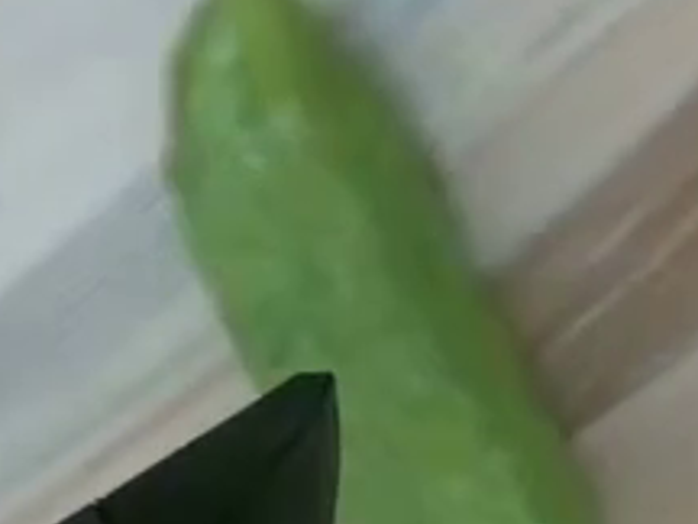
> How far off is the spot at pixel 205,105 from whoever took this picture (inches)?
It's 6.1 inches away.
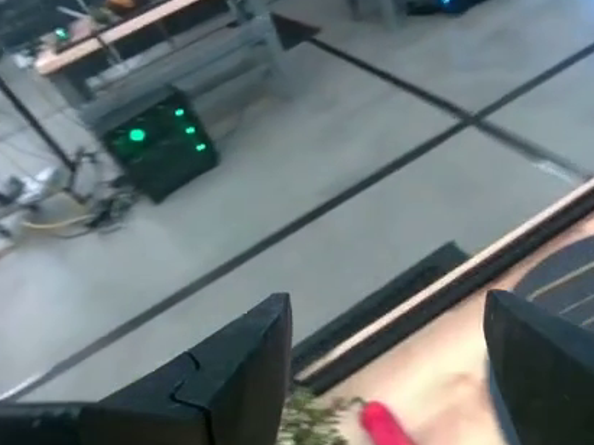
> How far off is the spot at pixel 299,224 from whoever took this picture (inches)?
It's 85.4 inches away.
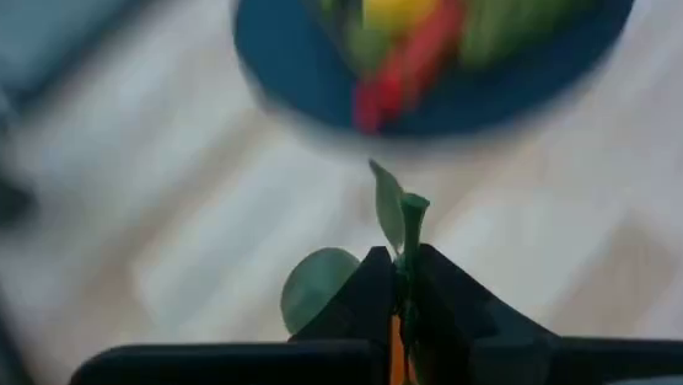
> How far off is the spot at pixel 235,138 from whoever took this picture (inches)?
It's 14.4 inches away.
